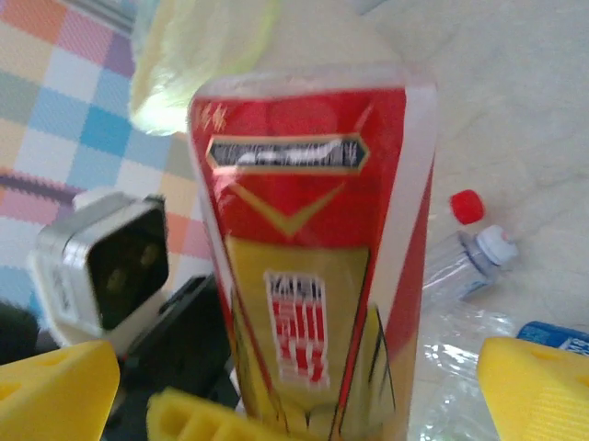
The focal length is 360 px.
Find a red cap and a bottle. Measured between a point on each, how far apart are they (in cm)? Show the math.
Red cap: pixel (467, 206), depth ≈ 33.5 cm
Bottle: pixel (465, 264), depth ≈ 32.1 cm
Difference across the image ≈ 5.3 cm
Depth difference = 33.5 − 32.1 = 1.4 cm
Distance = √(difference across the image² + depth difference²) = √(5.3² + 1.4²) = 5.5 cm
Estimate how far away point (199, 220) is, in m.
0.871
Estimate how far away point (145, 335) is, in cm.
16.3
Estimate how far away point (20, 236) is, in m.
0.667
